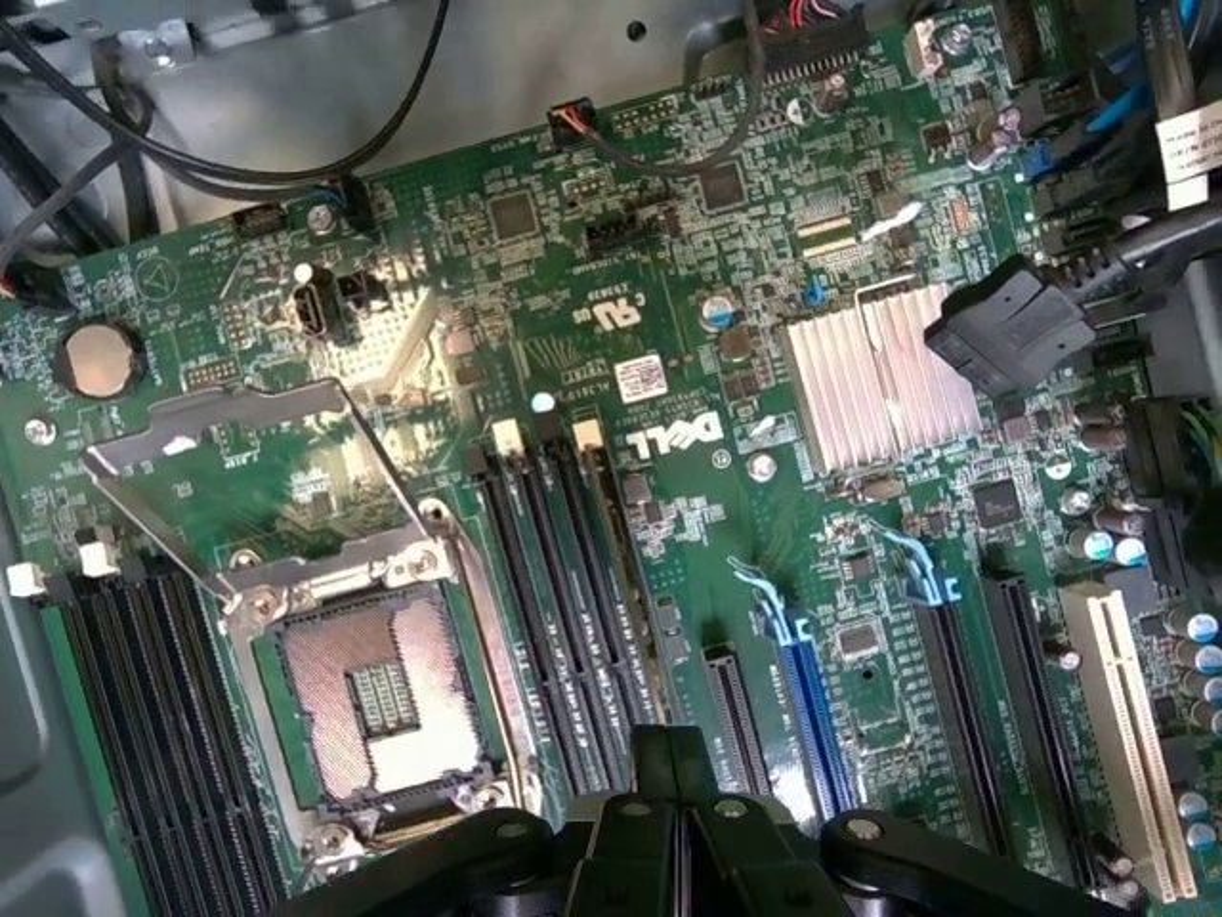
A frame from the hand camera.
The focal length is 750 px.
What's the grasp width for the processor socket? Give it in millimeters. Around 49mm, I'd say.
What's the distance from my viewpoint to the processor socket? Give it in millimeters. I'd estimate 217mm.
What's the depth to the motherboard? Give it in millimeters. Its depth is about 212mm.
